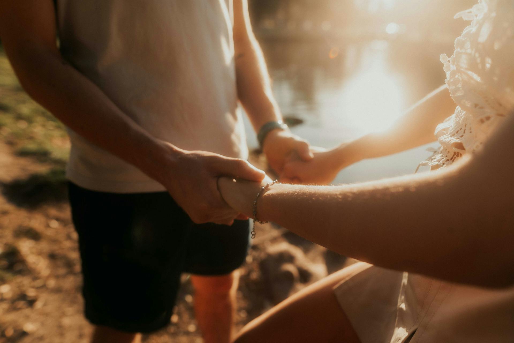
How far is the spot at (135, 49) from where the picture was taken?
The spot at (135, 49) lies at roughly 78.6 centimeters from the camera.

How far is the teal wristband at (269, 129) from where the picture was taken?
The teal wristband at (269, 129) lies at roughly 98.8 centimeters from the camera.

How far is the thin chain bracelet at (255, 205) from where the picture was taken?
The thin chain bracelet at (255, 205) lies at roughly 71.8 centimeters from the camera.

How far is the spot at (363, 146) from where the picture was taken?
The spot at (363, 146) lies at roughly 95.9 centimeters from the camera.

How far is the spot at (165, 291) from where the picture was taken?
The spot at (165, 291) lies at roughly 88.8 centimeters from the camera.

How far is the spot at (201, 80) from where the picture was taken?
The spot at (201, 80) lies at roughly 83.8 centimeters from the camera.

